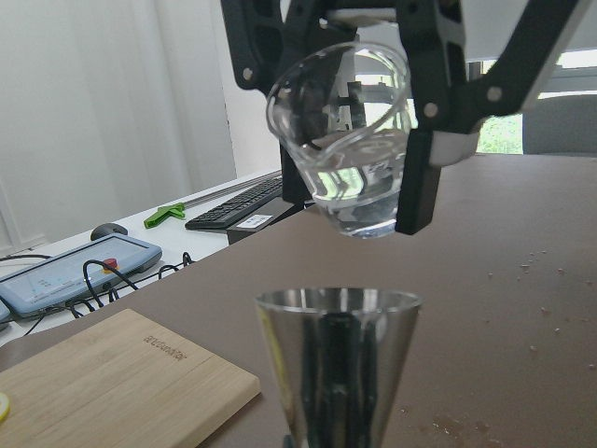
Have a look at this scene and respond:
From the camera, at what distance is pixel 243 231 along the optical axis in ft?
3.031

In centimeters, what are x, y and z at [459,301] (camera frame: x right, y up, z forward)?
(19.0, -8.8, 51.5)

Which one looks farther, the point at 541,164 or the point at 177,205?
the point at 177,205

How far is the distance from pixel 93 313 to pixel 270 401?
311 mm

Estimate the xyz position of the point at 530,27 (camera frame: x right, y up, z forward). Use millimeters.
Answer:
(67, 58, 126)

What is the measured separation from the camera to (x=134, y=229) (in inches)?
47.59

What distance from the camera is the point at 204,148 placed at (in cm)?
243.2

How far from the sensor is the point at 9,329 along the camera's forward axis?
2.448 ft

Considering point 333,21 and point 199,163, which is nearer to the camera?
point 333,21

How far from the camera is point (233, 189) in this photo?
1.518 metres

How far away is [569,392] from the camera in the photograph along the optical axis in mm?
364

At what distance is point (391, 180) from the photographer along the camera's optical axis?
0.159 meters

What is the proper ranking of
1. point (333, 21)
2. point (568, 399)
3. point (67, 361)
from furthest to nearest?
point (67, 361)
point (568, 399)
point (333, 21)

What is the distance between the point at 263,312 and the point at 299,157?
0.071m

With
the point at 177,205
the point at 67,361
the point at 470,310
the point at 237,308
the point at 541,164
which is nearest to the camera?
the point at 67,361

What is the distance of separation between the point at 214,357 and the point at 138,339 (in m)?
0.102

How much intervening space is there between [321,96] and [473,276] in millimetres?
478

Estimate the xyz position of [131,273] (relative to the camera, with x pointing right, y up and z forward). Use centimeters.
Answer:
(-34.7, -9.6, 90.0)

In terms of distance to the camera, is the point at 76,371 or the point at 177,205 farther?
the point at 177,205

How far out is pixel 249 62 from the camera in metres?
0.185

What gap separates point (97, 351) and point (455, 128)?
0.451 meters

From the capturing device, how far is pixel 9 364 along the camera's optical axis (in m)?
0.477

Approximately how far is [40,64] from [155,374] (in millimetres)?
2293
